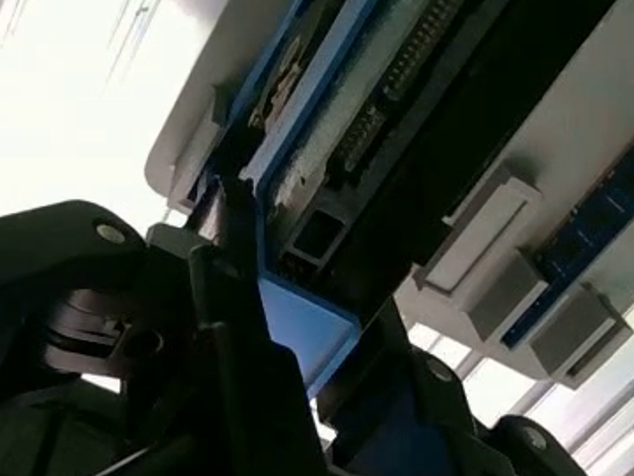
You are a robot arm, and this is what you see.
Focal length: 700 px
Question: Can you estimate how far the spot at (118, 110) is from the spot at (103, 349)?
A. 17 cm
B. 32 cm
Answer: A. 17 cm

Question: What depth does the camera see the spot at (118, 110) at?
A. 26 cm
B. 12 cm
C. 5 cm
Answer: A. 26 cm

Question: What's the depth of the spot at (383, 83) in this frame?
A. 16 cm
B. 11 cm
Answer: B. 11 cm

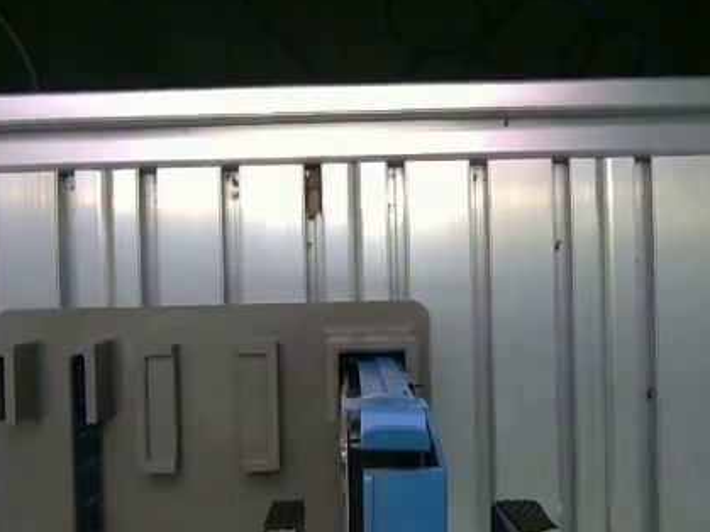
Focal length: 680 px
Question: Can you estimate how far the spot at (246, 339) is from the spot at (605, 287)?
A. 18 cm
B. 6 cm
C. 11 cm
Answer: A. 18 cm

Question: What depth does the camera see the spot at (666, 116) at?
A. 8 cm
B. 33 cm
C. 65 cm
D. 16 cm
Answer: B. 33 cm

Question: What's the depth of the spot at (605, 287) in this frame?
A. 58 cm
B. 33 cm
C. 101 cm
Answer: B. 33 cm

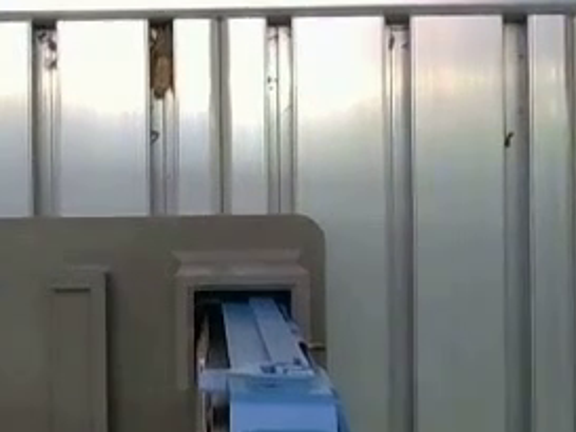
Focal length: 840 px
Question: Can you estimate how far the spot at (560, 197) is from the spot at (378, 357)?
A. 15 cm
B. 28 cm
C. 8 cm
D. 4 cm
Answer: C. 8 cm

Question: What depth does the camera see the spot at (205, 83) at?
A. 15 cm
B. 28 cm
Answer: B. 28 cm

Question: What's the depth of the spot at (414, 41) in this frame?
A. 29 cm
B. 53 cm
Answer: A. 29 cm

